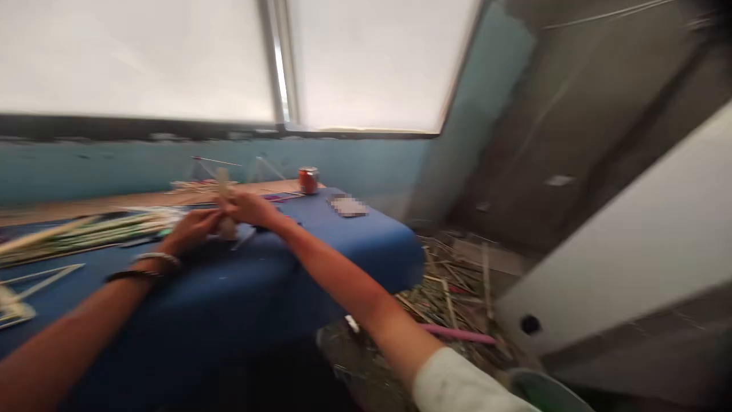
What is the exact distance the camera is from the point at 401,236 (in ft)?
1.298

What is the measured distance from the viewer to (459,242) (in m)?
1.572

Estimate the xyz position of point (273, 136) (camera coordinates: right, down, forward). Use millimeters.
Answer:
(-365, -362, 679)

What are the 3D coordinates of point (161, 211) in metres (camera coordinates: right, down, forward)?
(-0.470, 0.016, 0.372)

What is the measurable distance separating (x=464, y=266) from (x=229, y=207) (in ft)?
5.059

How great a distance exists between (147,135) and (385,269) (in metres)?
0.895

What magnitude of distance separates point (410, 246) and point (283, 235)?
0.263 m

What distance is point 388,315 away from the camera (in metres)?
0.226

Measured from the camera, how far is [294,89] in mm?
638

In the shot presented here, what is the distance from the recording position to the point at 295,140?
0.743 metres

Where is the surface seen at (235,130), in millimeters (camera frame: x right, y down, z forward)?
(-458, -352, 595)

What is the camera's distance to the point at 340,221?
43.0 cm

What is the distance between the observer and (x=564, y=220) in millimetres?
1582

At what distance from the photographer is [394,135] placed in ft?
3.453

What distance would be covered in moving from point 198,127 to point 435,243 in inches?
58.92

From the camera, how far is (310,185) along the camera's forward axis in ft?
1.892

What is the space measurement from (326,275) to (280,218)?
0.501 feet
